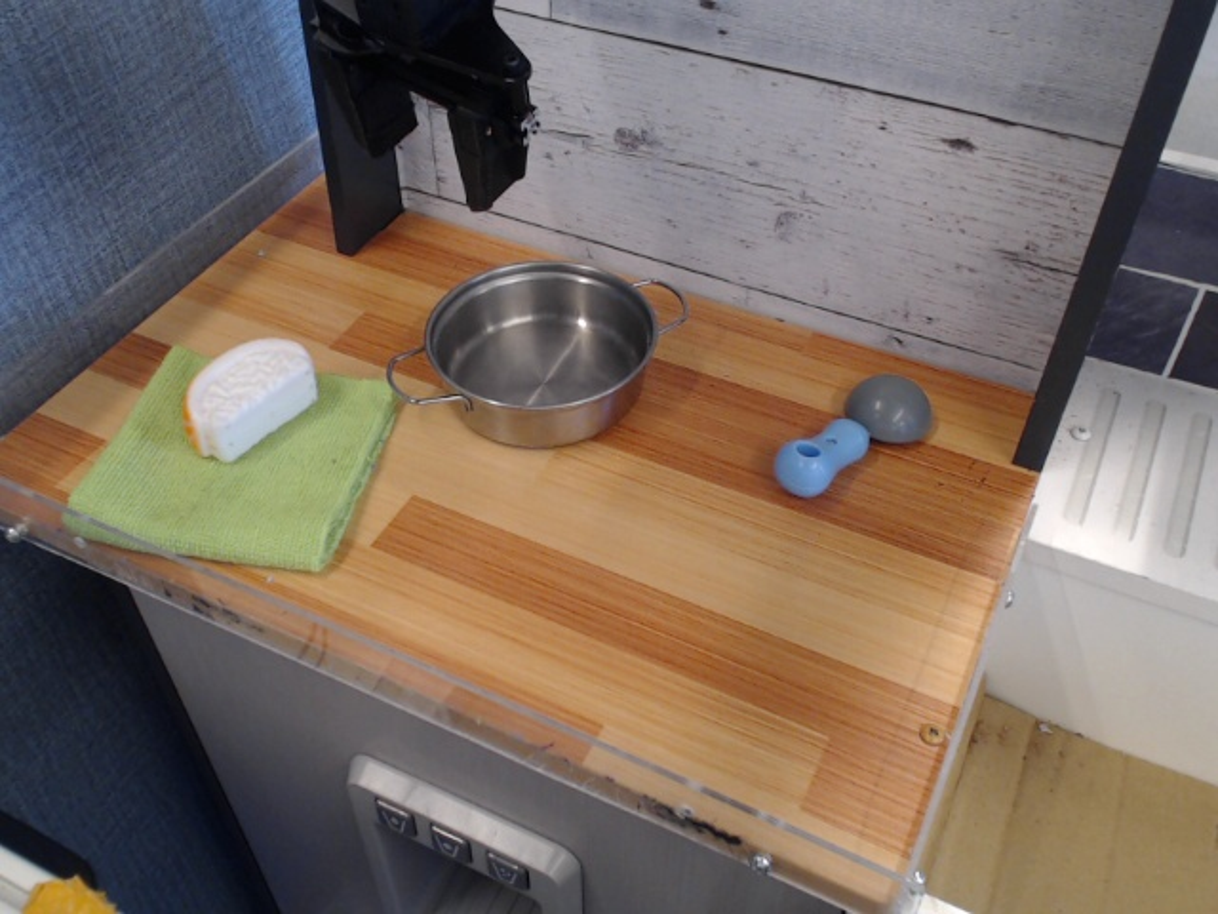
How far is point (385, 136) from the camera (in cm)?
46.2
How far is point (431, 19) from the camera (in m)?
0.390
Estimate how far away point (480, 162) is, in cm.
41.3
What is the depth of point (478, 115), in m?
0.398
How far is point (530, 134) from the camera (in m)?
0.407
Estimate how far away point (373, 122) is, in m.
0.452
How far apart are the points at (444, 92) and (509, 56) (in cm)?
3.3
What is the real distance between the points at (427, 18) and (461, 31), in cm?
1.6
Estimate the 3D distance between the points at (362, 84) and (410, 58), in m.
0.047
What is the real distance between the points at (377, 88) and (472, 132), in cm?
6.7
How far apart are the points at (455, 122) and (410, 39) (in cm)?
3.1
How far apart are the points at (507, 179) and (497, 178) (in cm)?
0.7
